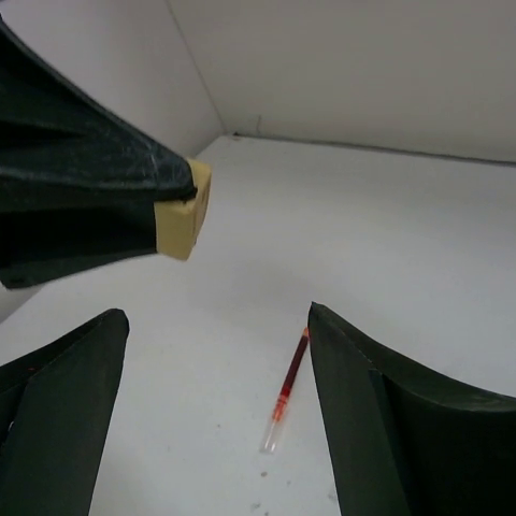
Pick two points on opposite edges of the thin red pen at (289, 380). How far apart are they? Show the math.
Real span ~ 13.7 cm
Opposite edges: (266, 452), (307, 329)
Apparent span = sqrt((307 - 266)**2 + (452 - 329)**2) = 130 px
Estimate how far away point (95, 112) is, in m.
0.138
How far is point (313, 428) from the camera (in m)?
0.395
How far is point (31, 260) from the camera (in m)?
0.160
